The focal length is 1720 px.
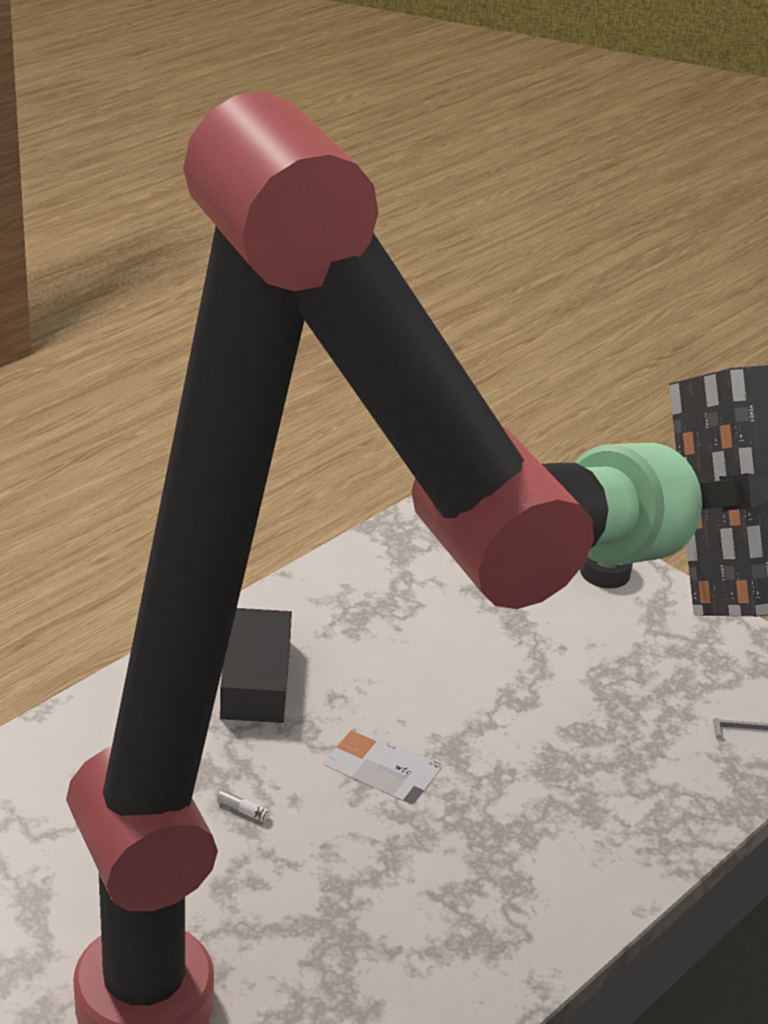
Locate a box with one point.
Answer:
(715, 448)

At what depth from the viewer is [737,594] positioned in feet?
3.877

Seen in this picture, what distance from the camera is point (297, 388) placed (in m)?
3.244

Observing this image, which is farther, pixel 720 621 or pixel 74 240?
pixel 74 240

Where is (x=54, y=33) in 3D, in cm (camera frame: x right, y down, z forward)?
(-87.4, -126.9, 456.9)

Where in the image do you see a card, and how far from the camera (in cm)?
(383, 765), 143.9 cm

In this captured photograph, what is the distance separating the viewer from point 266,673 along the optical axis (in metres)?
1.467

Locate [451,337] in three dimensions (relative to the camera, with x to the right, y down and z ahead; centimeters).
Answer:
(13.5, -34.8, 343.6)

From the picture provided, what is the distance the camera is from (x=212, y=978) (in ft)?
3.982

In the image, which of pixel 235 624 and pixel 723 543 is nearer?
pixel 723 543

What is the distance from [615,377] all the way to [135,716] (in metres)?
2.418

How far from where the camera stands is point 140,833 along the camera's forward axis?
107.1 centimetres

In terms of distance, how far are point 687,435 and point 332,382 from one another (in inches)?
81.70

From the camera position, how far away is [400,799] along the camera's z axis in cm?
141.0

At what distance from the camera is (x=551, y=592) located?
0.987m

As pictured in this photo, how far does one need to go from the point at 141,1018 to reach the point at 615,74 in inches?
150.97

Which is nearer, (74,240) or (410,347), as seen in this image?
(410,347)

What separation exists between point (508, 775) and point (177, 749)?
456mm

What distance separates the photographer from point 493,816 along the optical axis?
1402 mm
